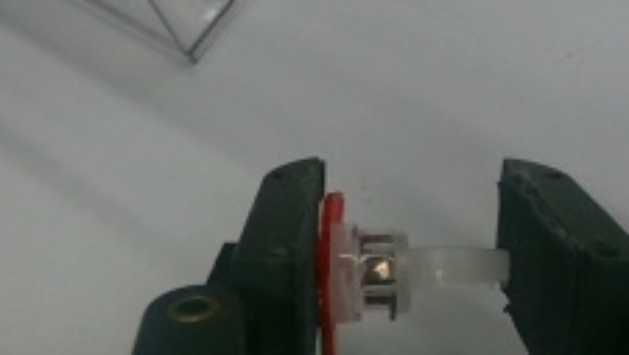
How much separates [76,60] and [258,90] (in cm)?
5.6

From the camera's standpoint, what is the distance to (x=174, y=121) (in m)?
0.17

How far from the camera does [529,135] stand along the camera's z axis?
0.479 feet

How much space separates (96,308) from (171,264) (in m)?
0.02

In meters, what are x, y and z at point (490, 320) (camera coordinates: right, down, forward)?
(0.039, 0.032, 0.132)

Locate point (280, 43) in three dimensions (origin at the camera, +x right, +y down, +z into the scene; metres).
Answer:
(-0.009, -0.037, 0.168)

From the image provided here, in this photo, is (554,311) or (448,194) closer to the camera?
(554,311)

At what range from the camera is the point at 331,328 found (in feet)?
0.28

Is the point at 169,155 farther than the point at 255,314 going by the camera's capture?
Yes

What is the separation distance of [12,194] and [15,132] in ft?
0.06

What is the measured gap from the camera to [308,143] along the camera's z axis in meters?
0.16

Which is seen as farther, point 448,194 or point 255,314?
point 448,194

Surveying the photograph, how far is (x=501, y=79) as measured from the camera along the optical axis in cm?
15.2

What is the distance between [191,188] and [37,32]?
74 mm

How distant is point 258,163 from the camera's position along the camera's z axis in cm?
15.6

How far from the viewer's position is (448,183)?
145mm

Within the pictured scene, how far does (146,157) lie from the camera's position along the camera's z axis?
16.2 cm

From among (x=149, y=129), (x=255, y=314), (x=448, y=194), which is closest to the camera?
(x=255, y=314)

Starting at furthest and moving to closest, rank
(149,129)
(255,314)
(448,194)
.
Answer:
(149,129) → (448,194) → (255,314)

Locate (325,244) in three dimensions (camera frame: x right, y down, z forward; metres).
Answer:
(0.002, 0.009, 0.086)

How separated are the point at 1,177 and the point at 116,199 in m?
0.03

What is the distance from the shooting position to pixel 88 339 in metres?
0.15

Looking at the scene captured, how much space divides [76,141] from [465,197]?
0.10 metres
